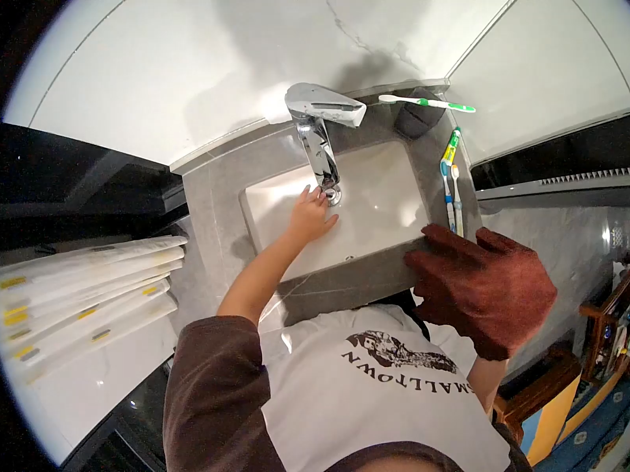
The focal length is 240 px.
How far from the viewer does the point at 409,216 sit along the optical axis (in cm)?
50.3

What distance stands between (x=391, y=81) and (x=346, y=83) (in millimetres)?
91

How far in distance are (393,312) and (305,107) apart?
0.394 metres

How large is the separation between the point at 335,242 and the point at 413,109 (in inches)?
13.47

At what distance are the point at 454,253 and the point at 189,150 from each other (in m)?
0.506

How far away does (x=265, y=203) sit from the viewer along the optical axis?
1.786 feet

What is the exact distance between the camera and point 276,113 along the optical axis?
382mm

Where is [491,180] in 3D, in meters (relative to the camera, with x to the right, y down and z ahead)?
(0.371, -0.124, 0.403)

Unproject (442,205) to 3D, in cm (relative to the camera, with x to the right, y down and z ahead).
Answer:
(25.3, -6.4, 43.3)

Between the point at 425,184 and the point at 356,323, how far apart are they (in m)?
0.299

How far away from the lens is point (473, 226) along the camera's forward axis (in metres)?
0.434

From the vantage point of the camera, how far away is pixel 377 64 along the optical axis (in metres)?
0.311

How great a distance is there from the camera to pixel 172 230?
1.314 metres

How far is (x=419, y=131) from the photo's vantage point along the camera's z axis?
1.398 feet

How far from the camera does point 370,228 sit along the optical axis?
0.534 m

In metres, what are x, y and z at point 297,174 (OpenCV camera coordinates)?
(-0.042, -0.142, 0.548)

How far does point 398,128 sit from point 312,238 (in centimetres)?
28.2

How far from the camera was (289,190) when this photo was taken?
1.806 feet
